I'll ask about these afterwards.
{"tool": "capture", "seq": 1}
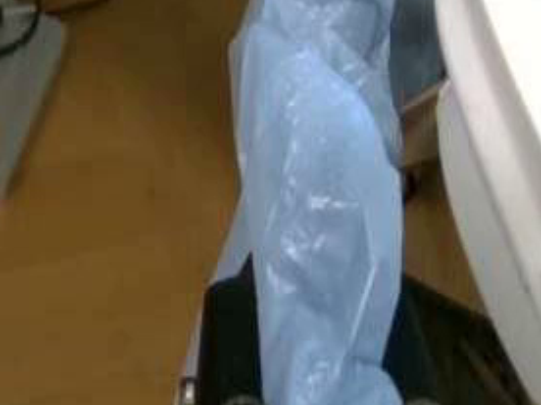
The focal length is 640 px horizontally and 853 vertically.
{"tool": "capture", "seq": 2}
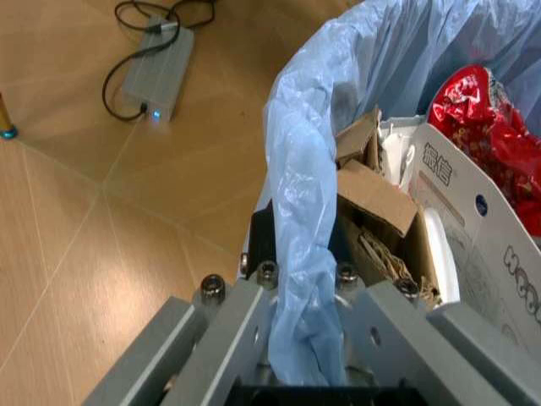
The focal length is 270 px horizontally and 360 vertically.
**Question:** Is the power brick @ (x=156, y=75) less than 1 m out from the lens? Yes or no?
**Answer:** yes

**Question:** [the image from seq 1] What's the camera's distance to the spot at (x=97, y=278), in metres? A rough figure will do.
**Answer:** 0.93

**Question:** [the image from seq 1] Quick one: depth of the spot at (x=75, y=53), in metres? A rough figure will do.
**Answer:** 1.09

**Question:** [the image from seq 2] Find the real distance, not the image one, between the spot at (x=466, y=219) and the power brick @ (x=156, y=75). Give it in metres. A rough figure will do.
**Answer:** 0.84

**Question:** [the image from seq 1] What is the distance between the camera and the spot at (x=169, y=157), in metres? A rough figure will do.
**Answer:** 1.08

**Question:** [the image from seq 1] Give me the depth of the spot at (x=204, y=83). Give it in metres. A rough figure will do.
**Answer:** 1.18

